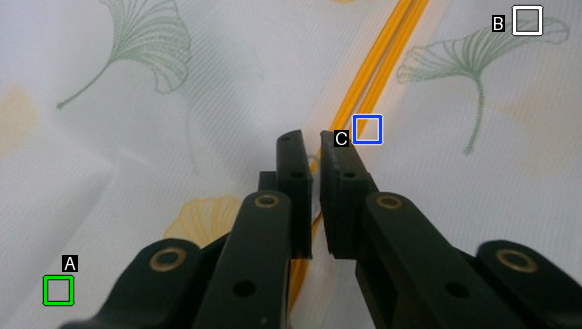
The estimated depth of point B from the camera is 13.1 centimeters.
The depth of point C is 11.7 centimeters.
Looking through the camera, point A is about 9.7 centimeters away.
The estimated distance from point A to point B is 21.2 centimeters.
